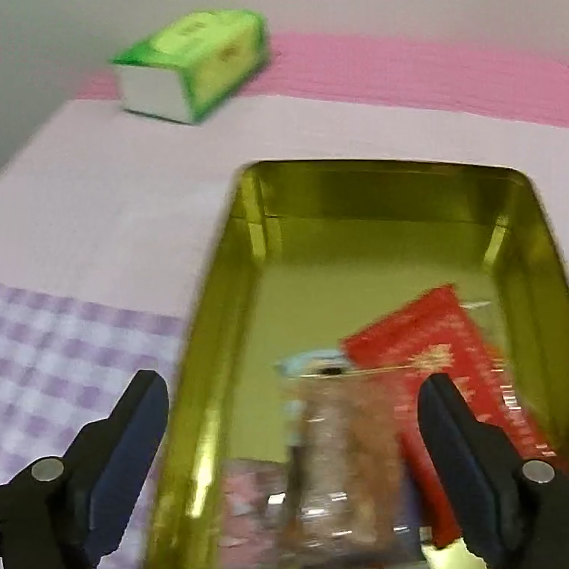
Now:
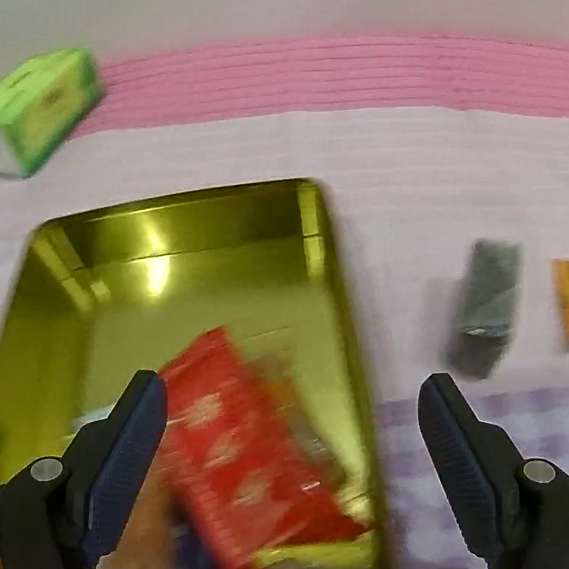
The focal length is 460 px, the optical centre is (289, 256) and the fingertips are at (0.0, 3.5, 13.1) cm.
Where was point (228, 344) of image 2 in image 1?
[458, 302]
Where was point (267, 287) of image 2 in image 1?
[451, 264]
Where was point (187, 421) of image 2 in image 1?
[414, 368]
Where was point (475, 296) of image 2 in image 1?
out of view
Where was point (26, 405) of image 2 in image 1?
[210, 345]
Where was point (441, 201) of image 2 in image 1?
out of view
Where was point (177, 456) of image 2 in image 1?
[403, 400]
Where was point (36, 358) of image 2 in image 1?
[224, 297]
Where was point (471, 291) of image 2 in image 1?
out of view
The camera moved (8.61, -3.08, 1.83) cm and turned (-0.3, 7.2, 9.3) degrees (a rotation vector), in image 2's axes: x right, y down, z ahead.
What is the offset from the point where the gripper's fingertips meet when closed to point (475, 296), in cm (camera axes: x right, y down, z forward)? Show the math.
Match in image 1: out of view, so can't triangulate
Estimated depth: about 21.4 cm
Right of the camera: about 9.2 cm
Down from the camera: about 2.0 cm
Offset = (right, down, depth) - fingertips = (9.2, 2.0, 21.4) - (0.0, 3.5, 13.1) = (9.2, -1.5, 8.3) cm
Between the fingers? no
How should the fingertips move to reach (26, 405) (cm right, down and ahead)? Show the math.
Match in image 1: (210, 345)
Lens distortion: too large to triangulate
Estimated depth: about 21.6 cm
Right of the camera: about -14.7 cm
Down from the camera: about 8.3 cm
Offset = (right, down, depth) - fingertips = (-14.7, 8.3, 21.6) - (0.0, 3.5, 13.1) = (-14.7, 4.8, 8.5) cm
Between the fingers? no
